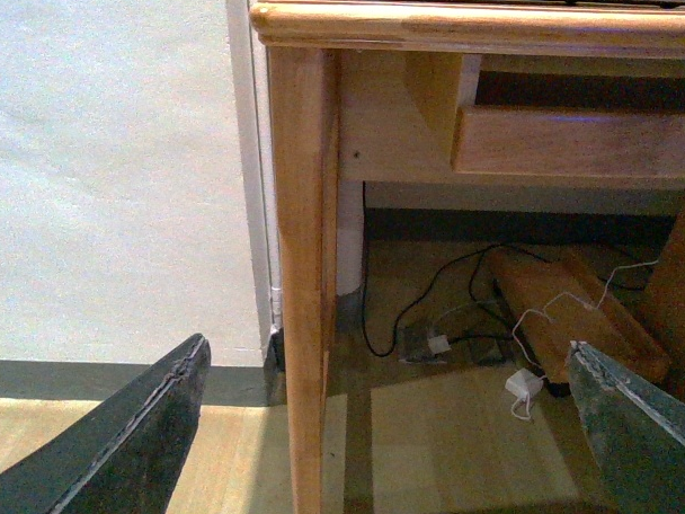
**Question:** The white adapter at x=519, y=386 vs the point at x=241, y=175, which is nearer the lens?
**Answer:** The point at x=241, y=175.

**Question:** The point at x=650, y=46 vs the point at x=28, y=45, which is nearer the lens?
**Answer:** The point at x=650, y=46.

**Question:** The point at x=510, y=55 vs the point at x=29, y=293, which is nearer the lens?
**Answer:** The point at x=510, y=55.

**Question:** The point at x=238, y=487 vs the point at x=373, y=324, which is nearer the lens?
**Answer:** The point at x=238, y=487.

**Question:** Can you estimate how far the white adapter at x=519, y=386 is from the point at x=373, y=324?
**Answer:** 377 mm.

